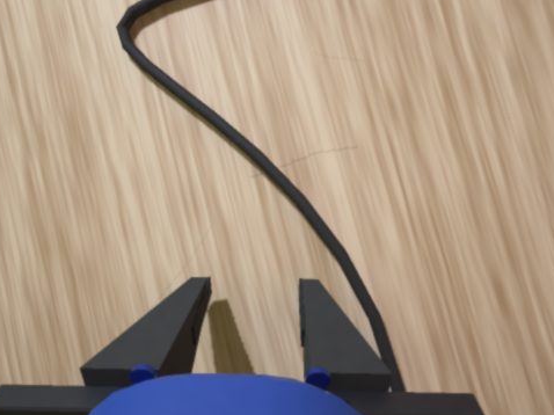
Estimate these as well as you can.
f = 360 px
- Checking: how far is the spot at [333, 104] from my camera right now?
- 12.8 cm
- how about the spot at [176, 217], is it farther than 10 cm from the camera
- Yes
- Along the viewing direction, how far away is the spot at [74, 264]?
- 14.3 cm
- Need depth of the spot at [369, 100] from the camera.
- 12.6 cm
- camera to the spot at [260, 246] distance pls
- 13.1 cm
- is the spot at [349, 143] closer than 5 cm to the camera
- No
